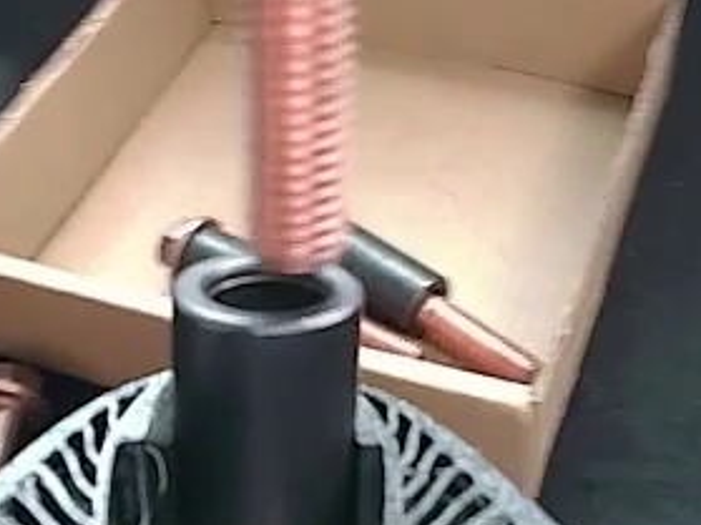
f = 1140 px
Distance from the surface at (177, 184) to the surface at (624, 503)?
Around 158 millimetres.
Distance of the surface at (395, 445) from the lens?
Roughly 121 millimetres.
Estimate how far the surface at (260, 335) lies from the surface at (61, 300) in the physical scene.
Around 163 millimetres, point to point.
